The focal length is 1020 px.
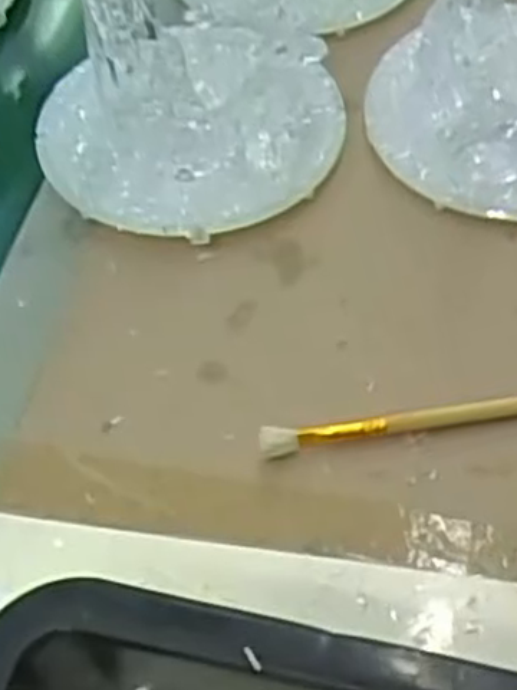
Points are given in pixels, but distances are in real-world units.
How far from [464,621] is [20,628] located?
0.144m

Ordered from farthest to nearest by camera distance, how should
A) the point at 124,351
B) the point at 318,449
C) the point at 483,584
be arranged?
the point at 124,351 > the point at 318,449 > the point at 483,584

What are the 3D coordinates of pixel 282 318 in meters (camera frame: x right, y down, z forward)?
(0.009, -0.010, 0.392)

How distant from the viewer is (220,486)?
349 mm

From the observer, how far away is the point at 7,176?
60.3 cm

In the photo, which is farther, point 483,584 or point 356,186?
point 356,186

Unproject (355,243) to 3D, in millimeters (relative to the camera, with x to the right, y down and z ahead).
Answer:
(39, -40, 407)

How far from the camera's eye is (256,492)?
346 mm

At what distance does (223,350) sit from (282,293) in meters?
0.034

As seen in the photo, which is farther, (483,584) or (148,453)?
(148,453)

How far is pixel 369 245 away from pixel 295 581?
0.147 metres

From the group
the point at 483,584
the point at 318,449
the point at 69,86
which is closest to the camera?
the point at 483,584

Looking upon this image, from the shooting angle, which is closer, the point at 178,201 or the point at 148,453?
the point at 148,453

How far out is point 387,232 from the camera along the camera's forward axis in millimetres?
409

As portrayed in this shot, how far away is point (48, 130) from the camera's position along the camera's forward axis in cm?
44.8

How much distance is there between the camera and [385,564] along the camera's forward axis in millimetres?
326

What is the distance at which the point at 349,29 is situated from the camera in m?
0.482

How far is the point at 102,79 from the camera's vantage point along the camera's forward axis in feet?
1.456

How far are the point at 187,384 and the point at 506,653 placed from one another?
0.490ft

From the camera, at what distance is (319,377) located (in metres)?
0.370

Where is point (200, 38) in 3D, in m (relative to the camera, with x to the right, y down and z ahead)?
(-0.026, -0.137, 0.464)

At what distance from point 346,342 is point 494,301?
0.060m

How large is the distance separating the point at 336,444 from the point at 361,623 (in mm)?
64
